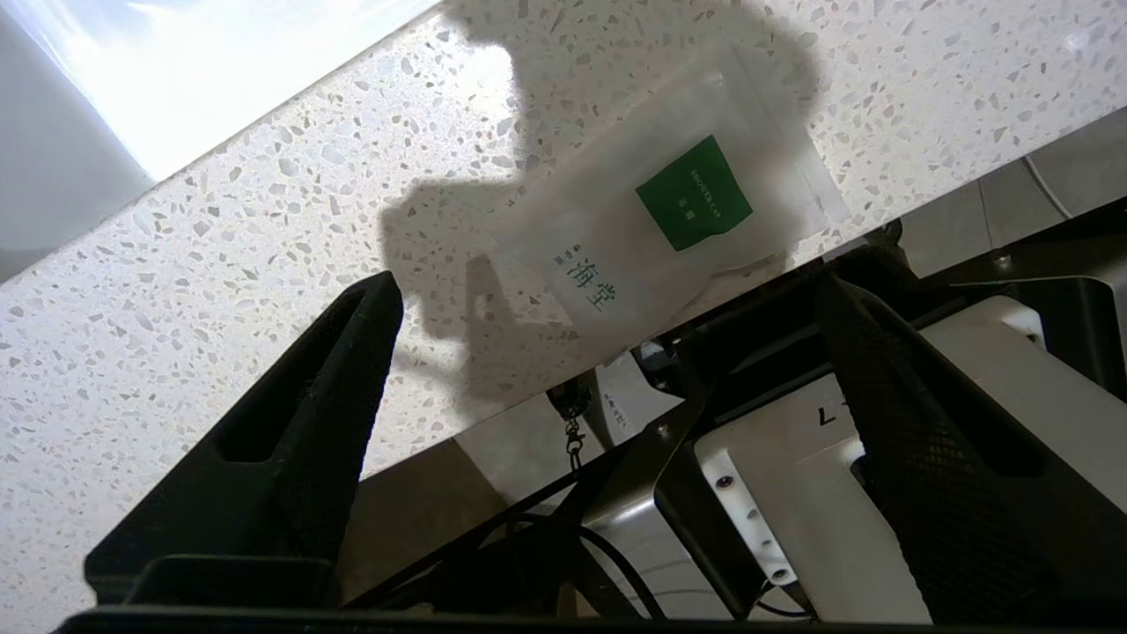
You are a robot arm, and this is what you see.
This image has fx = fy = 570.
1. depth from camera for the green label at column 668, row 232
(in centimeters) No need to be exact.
19 cm
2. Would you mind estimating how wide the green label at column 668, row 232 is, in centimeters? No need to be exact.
3 cm
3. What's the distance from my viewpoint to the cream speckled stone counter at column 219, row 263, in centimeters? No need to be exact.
20 cm
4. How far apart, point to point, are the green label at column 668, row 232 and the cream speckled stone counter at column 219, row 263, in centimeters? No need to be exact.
16 cm
